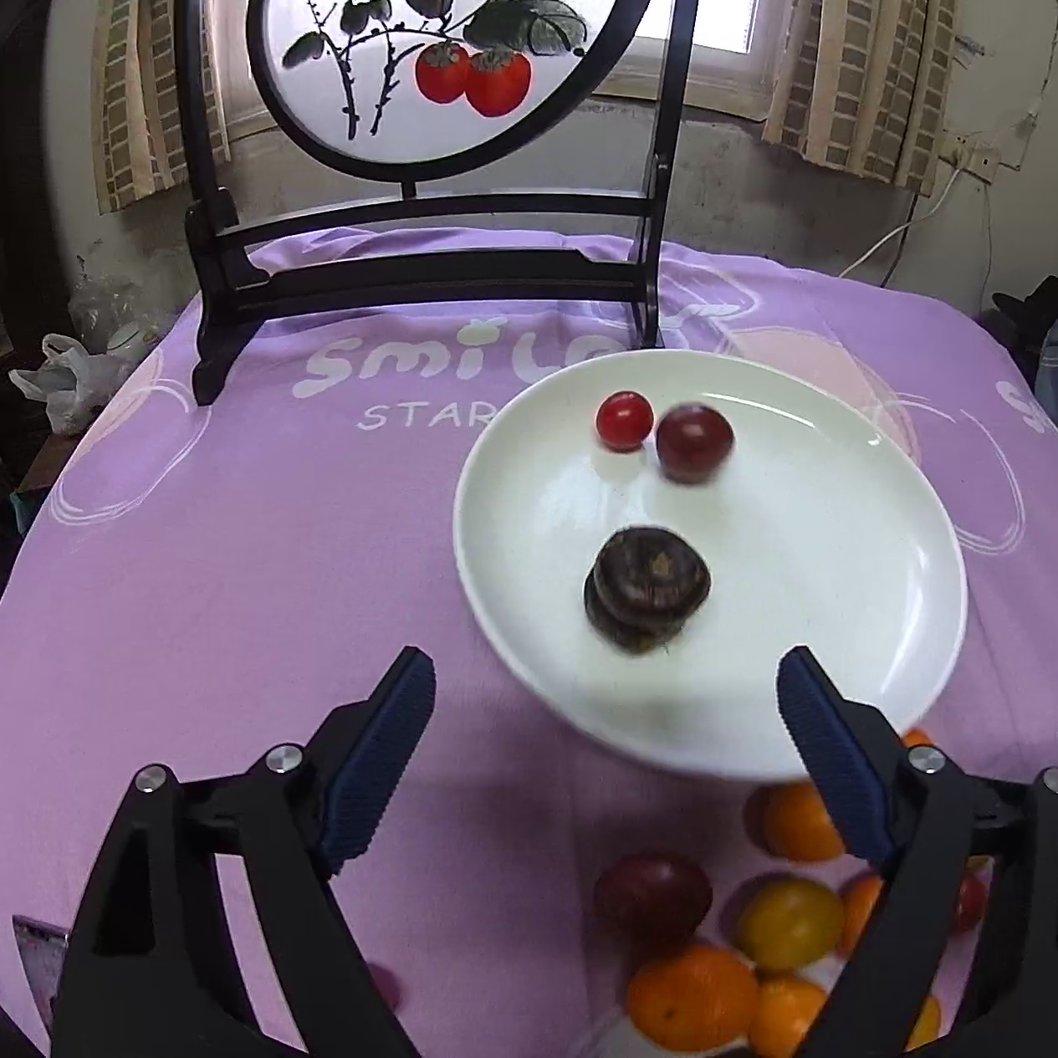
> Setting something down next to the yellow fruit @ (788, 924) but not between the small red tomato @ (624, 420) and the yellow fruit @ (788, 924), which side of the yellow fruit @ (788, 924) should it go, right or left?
Right
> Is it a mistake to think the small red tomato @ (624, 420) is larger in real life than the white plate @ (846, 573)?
Yes
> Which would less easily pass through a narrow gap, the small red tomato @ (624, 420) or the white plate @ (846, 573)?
The white plate
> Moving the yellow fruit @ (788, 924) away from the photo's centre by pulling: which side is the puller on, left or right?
Right
